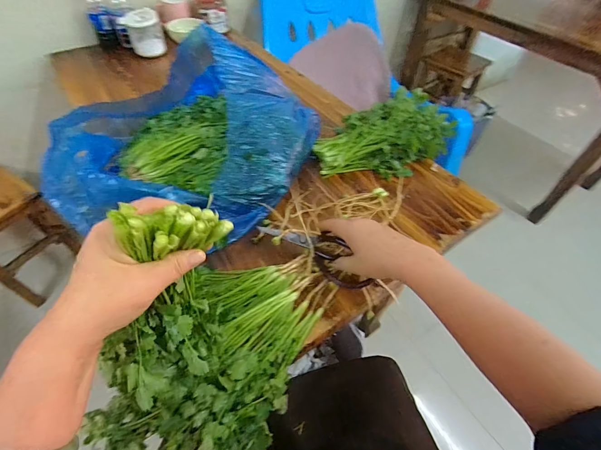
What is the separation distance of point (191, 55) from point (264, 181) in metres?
0.380

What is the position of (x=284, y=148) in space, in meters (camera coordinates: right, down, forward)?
(-0.028, -0.131, 0.534)

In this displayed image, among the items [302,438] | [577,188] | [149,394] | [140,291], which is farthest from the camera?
[577,188]

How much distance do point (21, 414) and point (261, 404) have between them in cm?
20.5

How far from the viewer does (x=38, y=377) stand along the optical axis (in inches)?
8.27

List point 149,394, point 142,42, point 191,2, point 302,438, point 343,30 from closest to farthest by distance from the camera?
point 149,394 → point 302,438 → point 142,42 → point 191,2 → point 343,30

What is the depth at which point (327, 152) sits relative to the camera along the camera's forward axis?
0.614m

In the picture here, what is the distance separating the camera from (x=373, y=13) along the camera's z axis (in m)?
1.254

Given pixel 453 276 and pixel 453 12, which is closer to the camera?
pixel 453 276

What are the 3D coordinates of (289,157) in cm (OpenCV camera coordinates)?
(-1.8, -11.5, 53.3)

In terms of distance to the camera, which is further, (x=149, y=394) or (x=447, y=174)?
(x=447, y=174)

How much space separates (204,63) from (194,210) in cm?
58.6

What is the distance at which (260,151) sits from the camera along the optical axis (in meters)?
0.517

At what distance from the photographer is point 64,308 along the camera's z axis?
219 mm

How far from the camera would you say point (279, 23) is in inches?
47.59

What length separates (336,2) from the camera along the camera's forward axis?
1.226 meters

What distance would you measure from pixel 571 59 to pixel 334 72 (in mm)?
1010

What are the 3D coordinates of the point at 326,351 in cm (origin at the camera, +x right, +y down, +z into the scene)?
(8.2, 40.6, 100.4)

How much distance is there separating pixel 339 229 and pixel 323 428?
428 millimetres

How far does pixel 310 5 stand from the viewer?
3.978 feet

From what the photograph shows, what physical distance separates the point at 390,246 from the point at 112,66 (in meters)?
0.992

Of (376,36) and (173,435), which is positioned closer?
(173,435)

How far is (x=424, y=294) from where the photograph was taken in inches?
13.78
